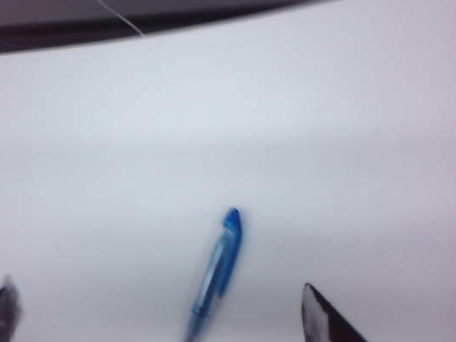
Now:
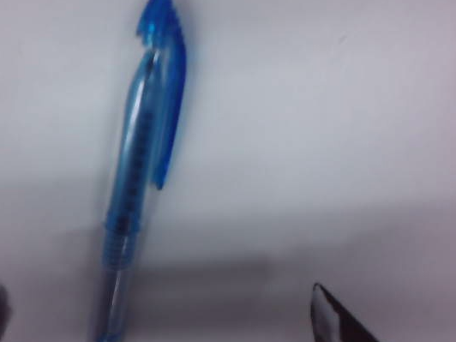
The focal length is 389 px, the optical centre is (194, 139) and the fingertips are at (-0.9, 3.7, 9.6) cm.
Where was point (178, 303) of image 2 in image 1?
out of view
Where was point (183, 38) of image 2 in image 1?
[241, 227]
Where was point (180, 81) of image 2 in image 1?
[238, 247]
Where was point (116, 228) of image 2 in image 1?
[198, 312]
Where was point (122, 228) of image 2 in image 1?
[200, 313]
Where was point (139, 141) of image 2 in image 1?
[215, 271]
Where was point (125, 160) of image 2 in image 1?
[208, 279]
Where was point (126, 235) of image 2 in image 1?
[202, 317]
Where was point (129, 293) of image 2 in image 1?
out of view
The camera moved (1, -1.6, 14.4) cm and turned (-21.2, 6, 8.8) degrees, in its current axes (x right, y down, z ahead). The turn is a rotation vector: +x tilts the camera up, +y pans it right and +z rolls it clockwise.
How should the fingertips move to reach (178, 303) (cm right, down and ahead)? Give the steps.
Match in image 1: out of view, so can't triangulate
Depth by eye ≈ 13.6 cm
Right of the camera = (x - centre x) * depth / focal length = (178 - 194) * 13.6 / 389 = -0.6 cm
Down from the camera = (y - centre y) * depth / focal length = (303 - 139) * 13.6 / 389 = 5.7 cm
From the fingertips = (right, down, depth) - fingertips = (-0.6, 5.7, 13.6) - (-0.9, 3.7, 9.6) = (0.3, 2.0, 4.0) cm
Between the fingers? no
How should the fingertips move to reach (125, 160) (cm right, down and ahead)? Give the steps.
Match in image 1: (208, 279)
Lens distortion: small
With the camera's turn undone = (208, 279) rotated by (21.2, -6, -8.8) degrees = (177, 129)
Parallax in x = 177 - 125 = 52 px
Pixels from centre = 177 - 194 = -17 px
Depth = (focal length * move right - pixels from centre * move ahead) / parallax = (389 * 1 - (-17) * 14.4) / 52 = (389 - (-244.8)) / 52 = 633.8 / 52 = 12.2 cm
Right of the camera = (x - centre x) * depth / focal length = (125 - 194) * 12.2 / 389 = -2.2 cm
Down from the camera = (y - centre y) * depth / focal length = (160 - 139) * 12.2 / 389 = 0.7 cm
From the fingertips = (right, down, depth) - fingertips = (-2.2, 0.7, 12.2) - (-0.9, 3.7, 9.6) = (-1.3, -3.0, 2.6) cm
Between the fingers? no
